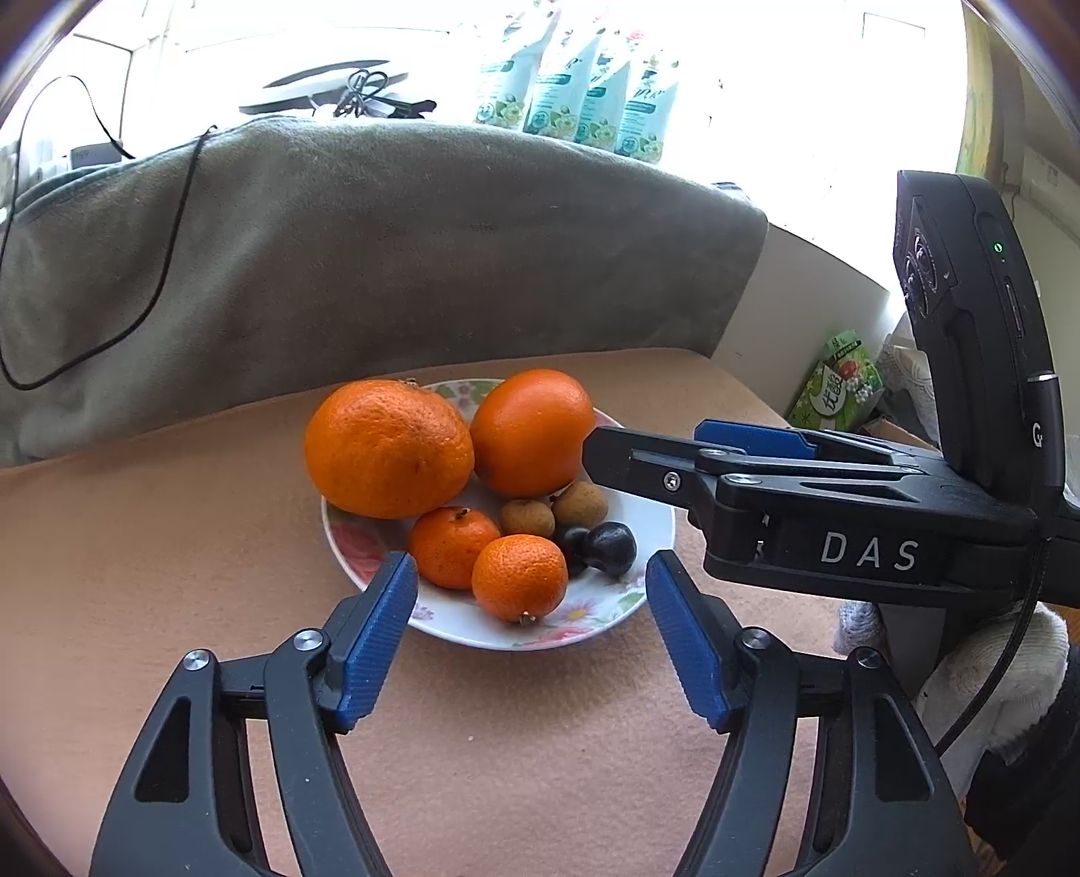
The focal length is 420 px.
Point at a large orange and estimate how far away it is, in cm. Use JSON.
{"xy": [388, 448], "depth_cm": 14.6}
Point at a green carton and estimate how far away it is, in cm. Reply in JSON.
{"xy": [842, 391], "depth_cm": 57.2}
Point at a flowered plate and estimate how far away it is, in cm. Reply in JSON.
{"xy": [594, 604], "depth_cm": 16.7}
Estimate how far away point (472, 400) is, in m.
0.261
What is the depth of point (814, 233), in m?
1.392
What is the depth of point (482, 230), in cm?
23.7
